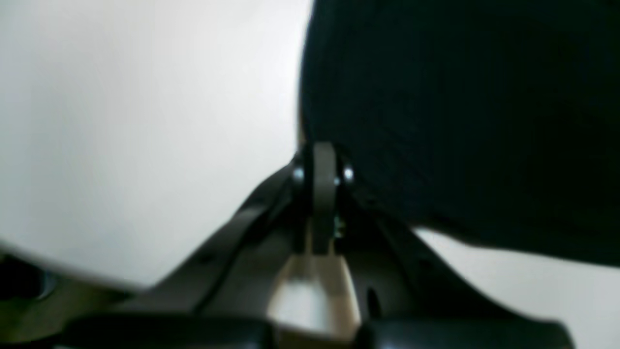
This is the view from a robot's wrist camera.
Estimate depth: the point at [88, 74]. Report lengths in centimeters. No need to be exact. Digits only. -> 13
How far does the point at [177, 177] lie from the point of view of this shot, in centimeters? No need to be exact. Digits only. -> 12
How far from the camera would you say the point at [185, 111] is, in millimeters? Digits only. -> 127
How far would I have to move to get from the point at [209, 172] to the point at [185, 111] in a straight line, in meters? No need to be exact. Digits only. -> 0.03
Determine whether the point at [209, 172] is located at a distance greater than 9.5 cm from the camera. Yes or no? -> Yes.
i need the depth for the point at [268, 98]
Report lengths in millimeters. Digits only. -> 129
